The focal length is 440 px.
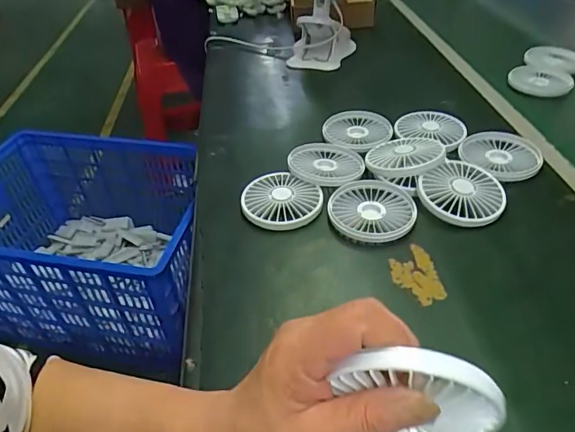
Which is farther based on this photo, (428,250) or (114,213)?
(114,213)

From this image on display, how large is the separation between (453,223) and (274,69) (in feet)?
1.525

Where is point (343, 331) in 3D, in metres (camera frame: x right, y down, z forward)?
(0.026, 0.053, 0.204)

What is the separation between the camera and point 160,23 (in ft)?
3.543

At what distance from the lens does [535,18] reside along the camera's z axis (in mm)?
1253

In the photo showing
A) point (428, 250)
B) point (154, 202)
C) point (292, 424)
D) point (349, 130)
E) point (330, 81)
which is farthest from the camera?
point (154, 202)

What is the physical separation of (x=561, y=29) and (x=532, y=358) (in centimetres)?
130.5

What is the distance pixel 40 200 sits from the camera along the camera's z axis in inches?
50.18

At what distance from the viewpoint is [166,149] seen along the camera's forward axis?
3.901ft

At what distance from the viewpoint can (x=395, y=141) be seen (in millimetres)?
554

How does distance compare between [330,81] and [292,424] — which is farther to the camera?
[330,81]

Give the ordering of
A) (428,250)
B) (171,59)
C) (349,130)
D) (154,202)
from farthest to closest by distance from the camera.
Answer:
(154,202) > (171,59) > (349,130) > (428,250)

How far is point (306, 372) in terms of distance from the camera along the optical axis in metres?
0.205

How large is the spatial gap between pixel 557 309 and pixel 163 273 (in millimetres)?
720

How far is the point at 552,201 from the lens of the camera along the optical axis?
47.6cm

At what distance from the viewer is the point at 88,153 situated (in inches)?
46.29

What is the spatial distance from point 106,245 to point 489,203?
1135 millimetres

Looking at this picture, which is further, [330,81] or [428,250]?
[330,81]

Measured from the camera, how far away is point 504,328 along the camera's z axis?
1.180 feet

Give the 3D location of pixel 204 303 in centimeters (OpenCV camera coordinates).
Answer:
(-7.7, 8.1, 40.8)

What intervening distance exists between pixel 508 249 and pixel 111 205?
1203 millimetres

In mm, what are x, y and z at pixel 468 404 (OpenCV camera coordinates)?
(83, 86, 203)

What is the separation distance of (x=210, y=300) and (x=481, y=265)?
255 mm
